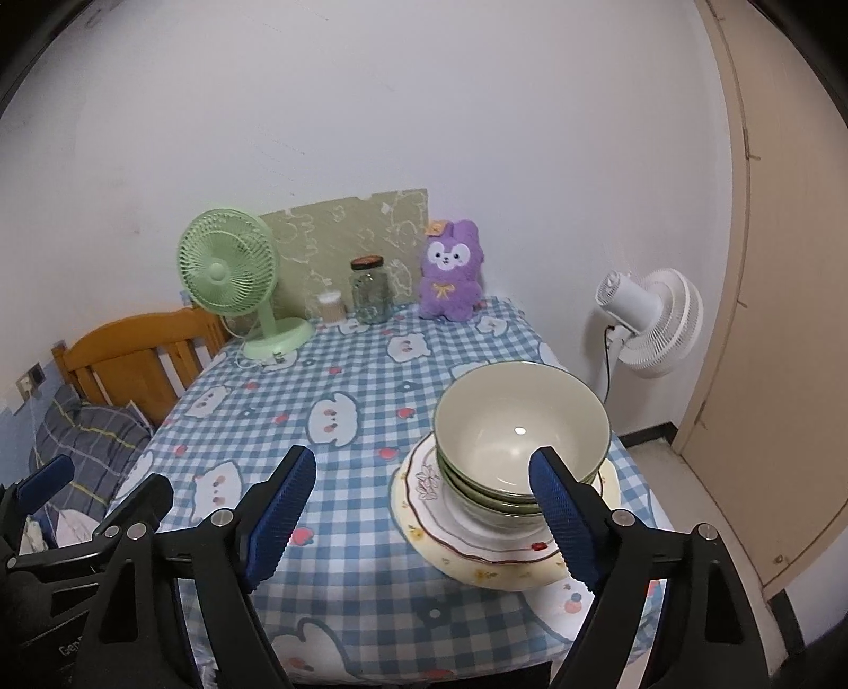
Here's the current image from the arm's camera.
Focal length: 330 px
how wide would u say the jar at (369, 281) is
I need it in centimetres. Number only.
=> 7.9
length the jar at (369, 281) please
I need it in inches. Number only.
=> 5.9
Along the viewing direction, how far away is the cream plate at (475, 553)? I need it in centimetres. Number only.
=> 20.9
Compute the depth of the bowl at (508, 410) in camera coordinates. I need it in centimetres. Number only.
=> 26.2
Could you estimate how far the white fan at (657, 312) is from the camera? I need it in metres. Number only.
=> 0.614
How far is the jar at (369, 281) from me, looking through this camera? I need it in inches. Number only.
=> 25.9
